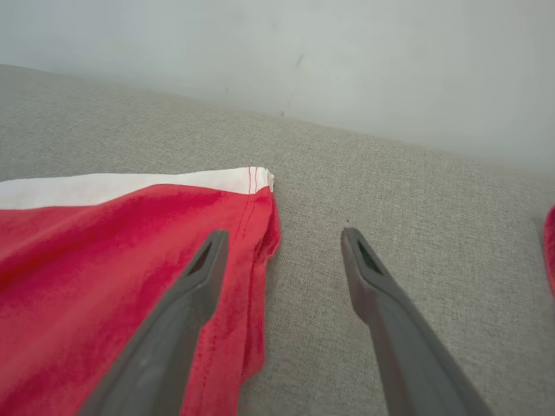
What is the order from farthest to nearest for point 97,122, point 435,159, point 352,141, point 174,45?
point 174,45 → point 97,122 → point 352,141 → point 435,159

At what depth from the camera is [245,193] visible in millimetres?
212

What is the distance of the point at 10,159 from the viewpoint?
264mm

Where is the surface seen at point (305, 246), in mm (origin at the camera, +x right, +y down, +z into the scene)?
(18, 25, 180)

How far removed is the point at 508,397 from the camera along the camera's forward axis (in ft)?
0.377

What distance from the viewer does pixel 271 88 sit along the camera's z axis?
0.412 m

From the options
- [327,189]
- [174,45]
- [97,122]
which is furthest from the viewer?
[174,45]

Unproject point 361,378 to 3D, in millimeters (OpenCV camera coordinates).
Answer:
(40, 81, 126)

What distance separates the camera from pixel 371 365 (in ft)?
0.425

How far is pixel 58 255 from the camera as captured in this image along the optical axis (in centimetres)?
17.6

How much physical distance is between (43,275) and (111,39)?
434 millimetres

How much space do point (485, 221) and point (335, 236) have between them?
108 mm

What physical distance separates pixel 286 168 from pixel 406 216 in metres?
0.102

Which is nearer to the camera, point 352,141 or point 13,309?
point 13,309

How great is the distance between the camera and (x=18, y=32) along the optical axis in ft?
1.726

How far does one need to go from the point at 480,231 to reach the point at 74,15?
61.1cm

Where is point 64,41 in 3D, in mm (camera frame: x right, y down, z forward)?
(-360, -282, 500)

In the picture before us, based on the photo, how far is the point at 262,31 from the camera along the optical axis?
0.364m

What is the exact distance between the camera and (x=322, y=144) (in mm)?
264

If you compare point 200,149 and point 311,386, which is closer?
point 311,386

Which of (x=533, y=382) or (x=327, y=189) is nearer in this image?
(x=533, y=382)

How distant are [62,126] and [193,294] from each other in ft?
1.026

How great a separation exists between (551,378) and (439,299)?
0.202ft
